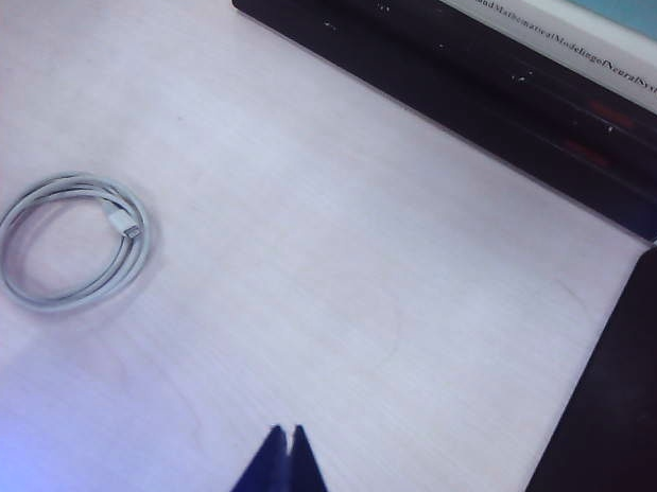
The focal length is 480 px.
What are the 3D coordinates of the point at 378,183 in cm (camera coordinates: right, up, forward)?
(2.9, 3.6, 27.9)

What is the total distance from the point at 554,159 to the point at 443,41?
88 millimetres

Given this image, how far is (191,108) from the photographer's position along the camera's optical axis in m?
0.297

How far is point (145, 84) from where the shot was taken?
0.995 ft

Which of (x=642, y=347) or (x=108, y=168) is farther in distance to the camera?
(x=108, y=168)

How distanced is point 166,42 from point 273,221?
0.143 metres

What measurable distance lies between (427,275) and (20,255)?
223 millimetres

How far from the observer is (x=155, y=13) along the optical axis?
321 mm

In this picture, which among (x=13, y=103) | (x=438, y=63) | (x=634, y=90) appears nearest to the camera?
(x=634, y=90)

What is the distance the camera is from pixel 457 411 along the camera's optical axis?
0.238 metres

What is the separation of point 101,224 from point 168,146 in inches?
2.31

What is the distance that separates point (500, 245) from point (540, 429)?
95 mm

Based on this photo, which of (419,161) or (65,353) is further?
(419,161)

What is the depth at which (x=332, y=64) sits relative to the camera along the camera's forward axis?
0.305 meters

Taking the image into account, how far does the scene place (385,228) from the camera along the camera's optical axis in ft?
0.886

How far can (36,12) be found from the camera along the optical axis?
32.3 centimetres

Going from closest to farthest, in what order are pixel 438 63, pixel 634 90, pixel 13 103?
1. pixel 634 90
2. pixel 438 63
3. pixel 13 103

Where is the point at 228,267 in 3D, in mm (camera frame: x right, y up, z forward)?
(-54, -12, 265)

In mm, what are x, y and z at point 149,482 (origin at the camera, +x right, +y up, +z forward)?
(-85, -112, 231)

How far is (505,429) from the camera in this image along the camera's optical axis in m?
0.235

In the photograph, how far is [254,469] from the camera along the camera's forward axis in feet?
0.269

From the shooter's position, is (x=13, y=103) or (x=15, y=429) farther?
(x=13, y=103)

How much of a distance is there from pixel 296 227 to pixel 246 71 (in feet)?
0.362
